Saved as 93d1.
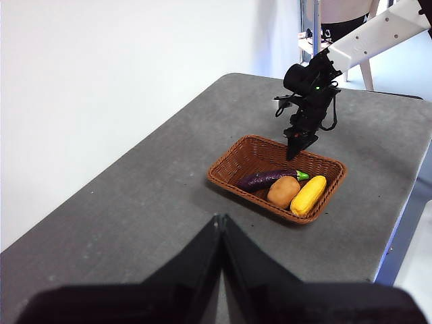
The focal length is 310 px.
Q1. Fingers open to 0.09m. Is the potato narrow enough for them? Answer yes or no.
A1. Yes

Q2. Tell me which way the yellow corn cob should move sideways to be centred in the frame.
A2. Left

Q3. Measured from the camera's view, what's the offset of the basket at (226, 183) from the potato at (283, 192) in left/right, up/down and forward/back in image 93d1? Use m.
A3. Left by 0.125m, up by 0.016m, forward by 0.074m

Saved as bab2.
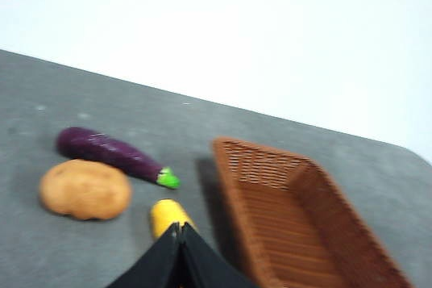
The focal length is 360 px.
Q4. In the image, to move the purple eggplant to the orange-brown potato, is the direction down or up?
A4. Down

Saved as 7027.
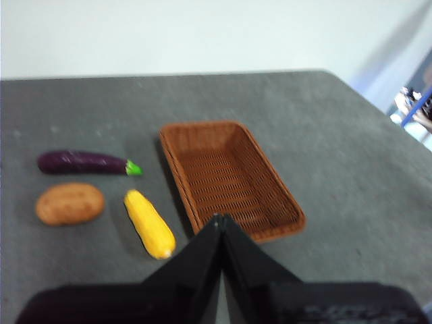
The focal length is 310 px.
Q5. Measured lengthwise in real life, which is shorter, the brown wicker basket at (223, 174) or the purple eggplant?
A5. The purple eggplant

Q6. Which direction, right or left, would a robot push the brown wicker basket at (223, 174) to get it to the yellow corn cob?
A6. Left

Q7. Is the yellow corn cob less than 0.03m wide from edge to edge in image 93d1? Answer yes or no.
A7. No

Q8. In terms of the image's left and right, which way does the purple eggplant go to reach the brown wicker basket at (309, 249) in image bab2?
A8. Right

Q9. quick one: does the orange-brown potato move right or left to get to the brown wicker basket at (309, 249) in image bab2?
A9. Right

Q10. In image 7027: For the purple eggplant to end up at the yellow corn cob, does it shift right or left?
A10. Right

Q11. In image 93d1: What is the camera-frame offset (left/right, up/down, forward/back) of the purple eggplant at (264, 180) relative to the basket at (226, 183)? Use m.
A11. Right by 0.091m, up by 0.010m, back by 0.021m

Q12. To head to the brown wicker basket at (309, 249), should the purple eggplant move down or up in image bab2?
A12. Down

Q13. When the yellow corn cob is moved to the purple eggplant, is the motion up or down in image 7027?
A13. Up

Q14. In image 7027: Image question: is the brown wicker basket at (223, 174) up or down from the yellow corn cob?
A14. Up

